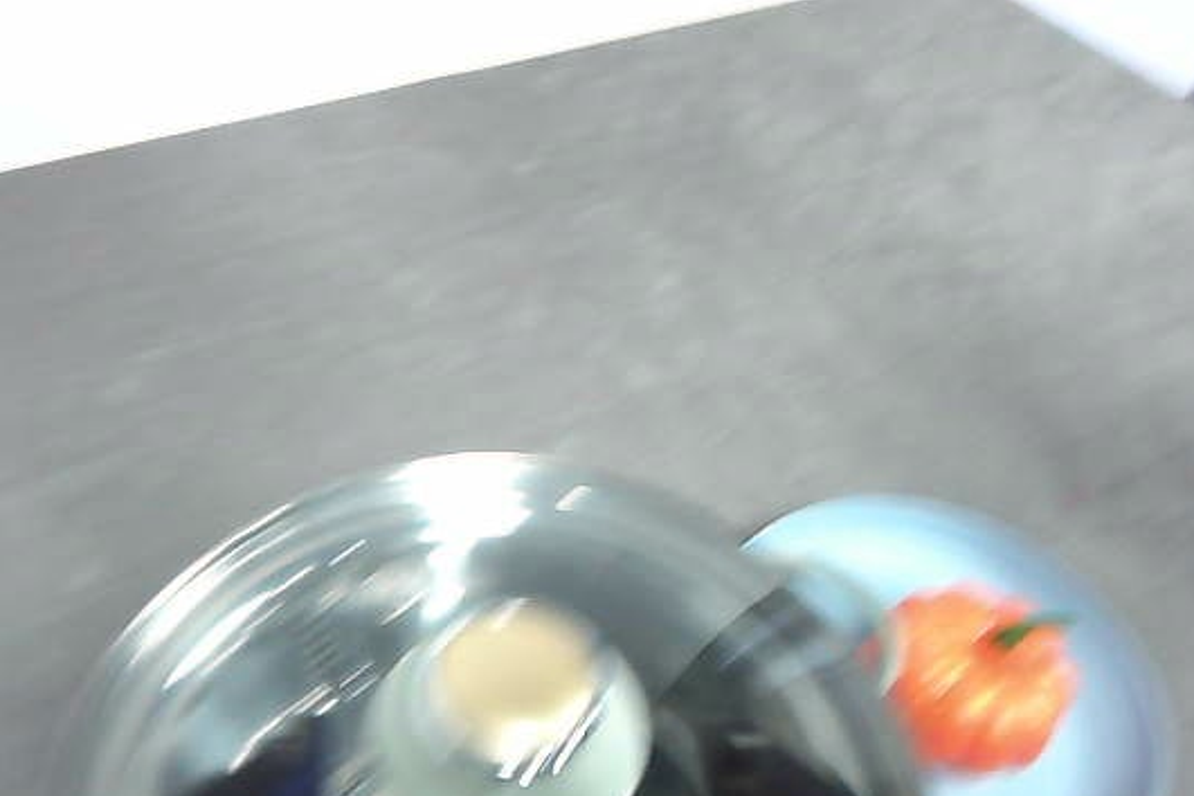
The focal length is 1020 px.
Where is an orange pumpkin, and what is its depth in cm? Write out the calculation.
Position in the image: (983, 689)
Edge pixels: (982, 770), (987, 594)
Apparent size = sqrt((987 - 982)^2 + (770 - 594)^2) = 176 px
Actual size ≈ 7.5 cm
Depth = focal length * actual size / apparent size = 1020 * 7.5 / 176 = 43.5 cm
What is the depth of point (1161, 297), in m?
0.667
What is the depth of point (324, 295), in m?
0.615
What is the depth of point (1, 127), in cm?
65.5
